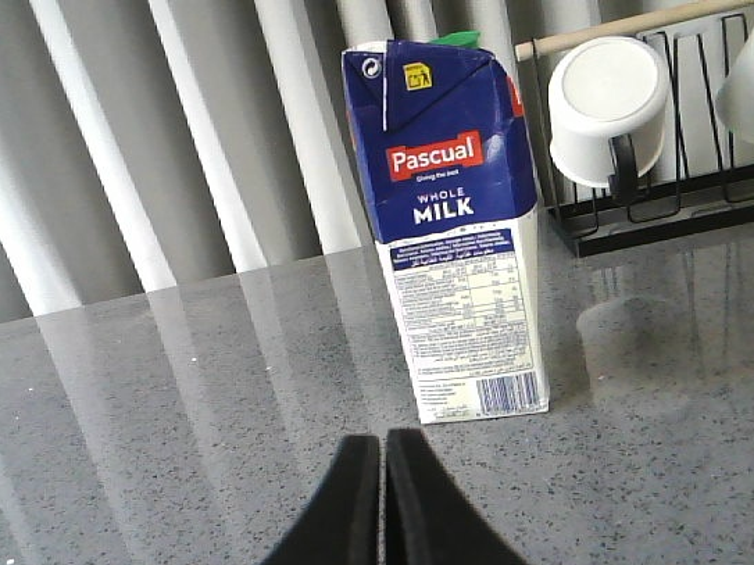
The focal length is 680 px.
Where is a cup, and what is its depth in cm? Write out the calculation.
Location: (610, 83)
Edge pixels: (598, 187), (614, 36)
Size in the image = √((614 − 598)² + (187 − 36)²) = 152 px
Real size ≈ 11.9 cm
Depth = focal length × real size ÷ size in the image = 680 × 11.9 ÷ 152 = 53.2 cm
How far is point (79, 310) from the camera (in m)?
0.820
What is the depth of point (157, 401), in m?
0.508
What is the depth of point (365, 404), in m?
0.426
